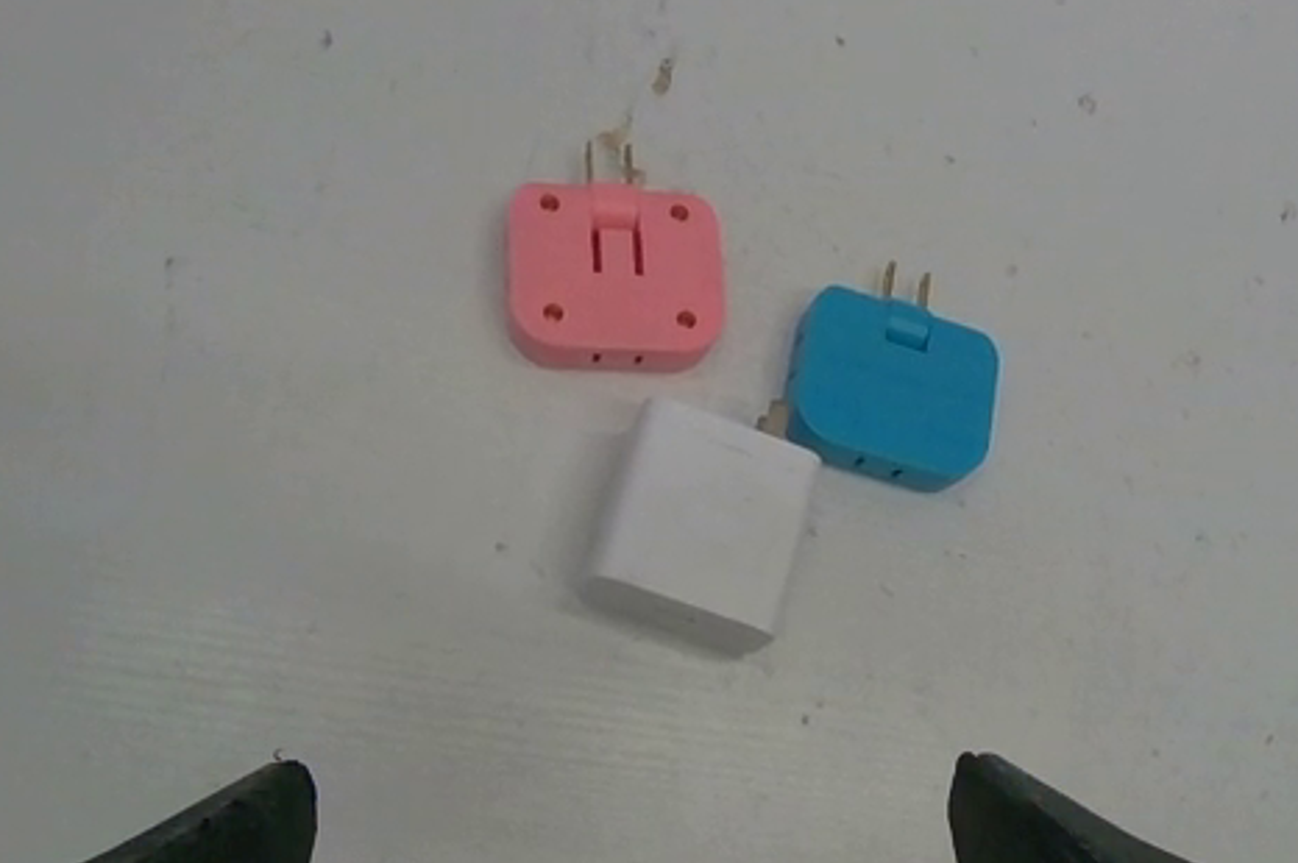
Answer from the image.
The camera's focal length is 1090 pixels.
Does the white adapter located at column 700, row 521 stretch wider than 0.02 m?
Yes
Quick check: the pink adapter located at column 616, row 276 wider than 0.1 m?
No
will need to grip the blue adapter located at column 898, row 385, how wide is it
Roughly is fine.
0.07 m
